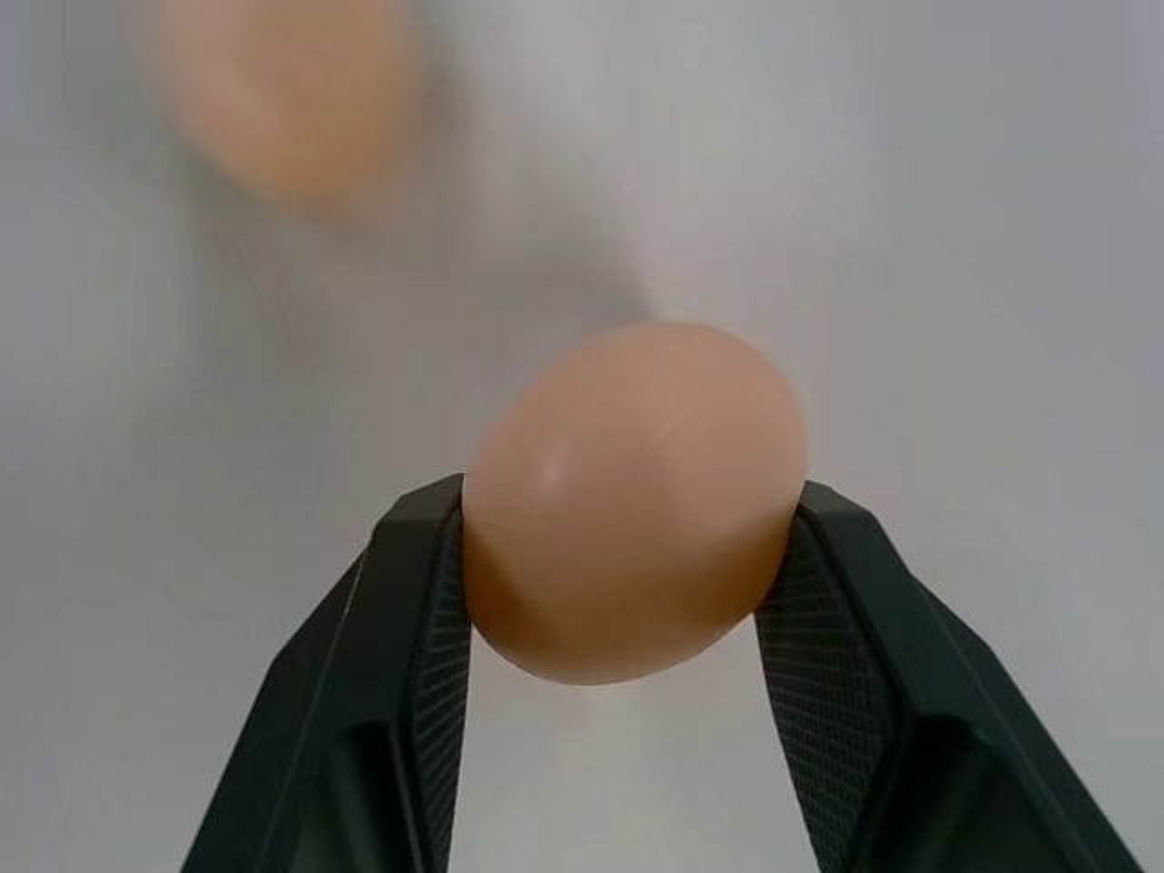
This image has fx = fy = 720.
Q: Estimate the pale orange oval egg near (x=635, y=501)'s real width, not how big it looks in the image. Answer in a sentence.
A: The true width of the pale orange oval egg near (x=635, y=501) is 3.7 cm.
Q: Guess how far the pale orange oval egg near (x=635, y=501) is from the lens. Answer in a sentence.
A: From where the picture was taken, the pale orange oval egg near (x=635, y=501) is about 7.4 cm away.
